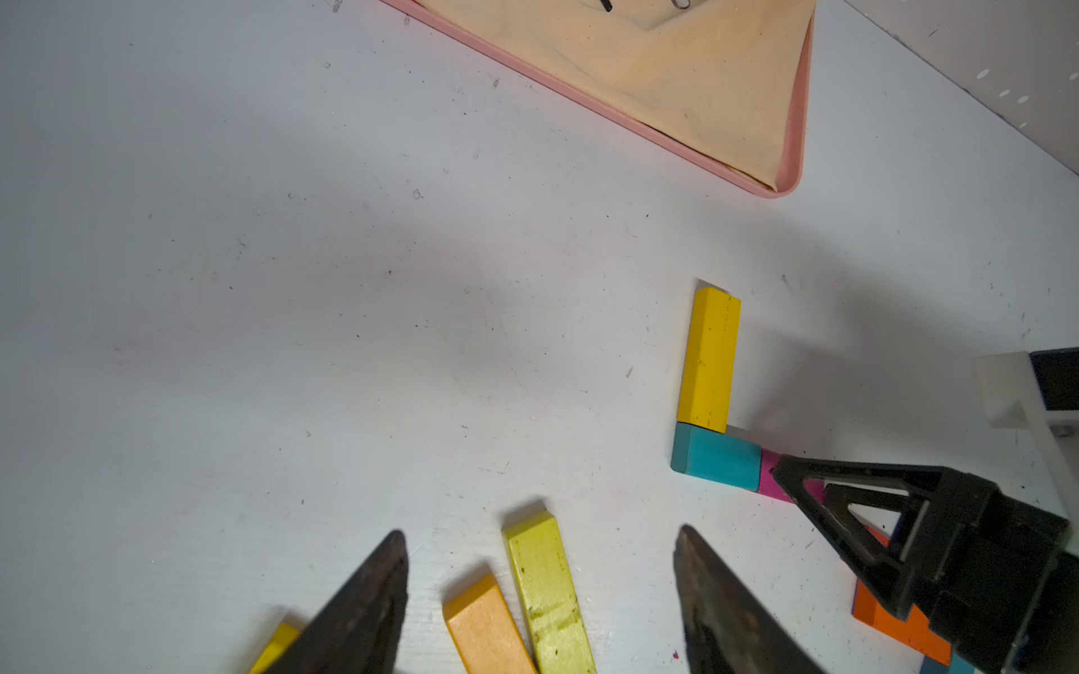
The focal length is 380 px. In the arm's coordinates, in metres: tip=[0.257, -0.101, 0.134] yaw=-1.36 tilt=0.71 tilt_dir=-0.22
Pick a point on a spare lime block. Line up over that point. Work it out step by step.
Spare lime block: at (548, 595)
Where the gripper would land: (461, 465)
Error right in the picture ≈ 0.046 m
Error up in the picture ≈ -0.062 m
Picture right, in the arm's axes = (cos(yaw), sin(yaw)) = (cos(-1.36), sin(-1.36)) = (0.209, -0.978)
Picture up, in the arm's axes = (-sin(yaw), cos(yaw)) = (0.978, 0.209)
Move = error right × picture right + error up × picture up = 0.046 × (0.209, -0.978) + (-0.062) × (0.978, 0.209) = (-0.051, -0.058) m
New position = tip + move = (0.257, -0.101) + (-0.051, -0.058) = (0.206, -0.159) m
Length of the move = √((-0.051)² + (-0.058)²) = 0.077 m
Lined up already (within 0.02 m)? 0.077 ≥ 0.02, so no
